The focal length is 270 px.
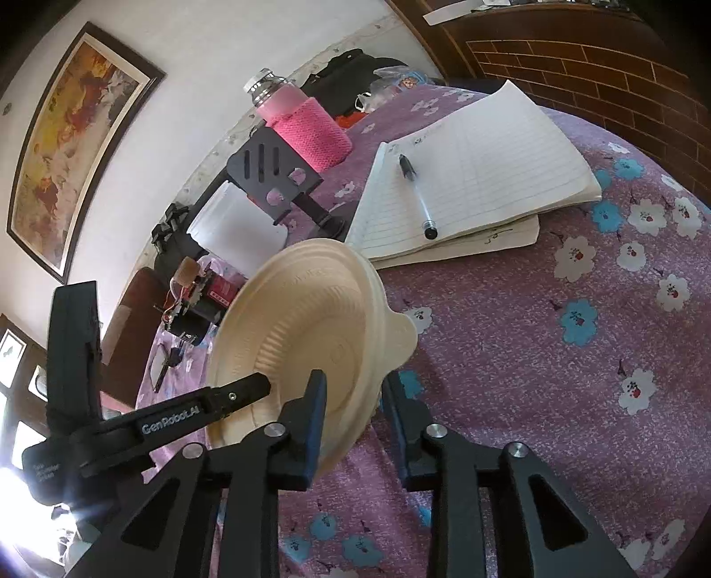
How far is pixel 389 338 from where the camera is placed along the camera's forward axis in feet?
0.34

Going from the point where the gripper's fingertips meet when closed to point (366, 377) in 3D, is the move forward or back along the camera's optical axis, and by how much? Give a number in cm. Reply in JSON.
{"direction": "back", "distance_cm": 3.5}

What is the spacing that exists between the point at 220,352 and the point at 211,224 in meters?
0.16

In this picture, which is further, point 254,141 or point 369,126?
point 369,126

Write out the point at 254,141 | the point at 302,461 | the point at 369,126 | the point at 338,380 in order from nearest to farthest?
the point at 302,461 → the point at 338,380 → the point at 254,141 → the point at 369,126

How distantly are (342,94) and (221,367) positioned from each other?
1317mm

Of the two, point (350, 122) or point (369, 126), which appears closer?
point (369, 126)

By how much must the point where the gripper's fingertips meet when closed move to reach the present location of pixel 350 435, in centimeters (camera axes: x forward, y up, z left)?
(-3.8, -1.0, 0.1)

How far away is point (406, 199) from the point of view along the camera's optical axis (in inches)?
7.67

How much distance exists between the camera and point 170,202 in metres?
1.34

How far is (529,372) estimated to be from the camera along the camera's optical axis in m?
0.10

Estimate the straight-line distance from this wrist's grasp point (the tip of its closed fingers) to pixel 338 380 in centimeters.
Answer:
1.5

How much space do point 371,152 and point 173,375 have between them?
0.46 metres

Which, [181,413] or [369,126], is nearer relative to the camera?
[181,413]

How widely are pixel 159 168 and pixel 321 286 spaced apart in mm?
1716

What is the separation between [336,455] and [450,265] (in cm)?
11.9

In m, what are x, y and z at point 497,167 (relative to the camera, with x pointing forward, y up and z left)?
(0.146, 0.093, -0.098)

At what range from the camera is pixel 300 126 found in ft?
1.00

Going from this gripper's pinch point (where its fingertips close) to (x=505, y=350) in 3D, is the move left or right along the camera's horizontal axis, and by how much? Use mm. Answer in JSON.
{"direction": "right", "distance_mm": 70}

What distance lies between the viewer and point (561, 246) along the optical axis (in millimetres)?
109

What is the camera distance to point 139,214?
1.31 metres

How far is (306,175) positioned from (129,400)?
1.51 m

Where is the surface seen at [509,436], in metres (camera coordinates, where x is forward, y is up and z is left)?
(0.090, -0.054, -0.066)

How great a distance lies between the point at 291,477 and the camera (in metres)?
0.06

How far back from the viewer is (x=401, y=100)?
357 millimetres

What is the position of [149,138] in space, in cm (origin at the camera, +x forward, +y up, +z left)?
(103.0, 97.6, 117.0)

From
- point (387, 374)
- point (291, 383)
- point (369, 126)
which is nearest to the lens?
point (387, 374)
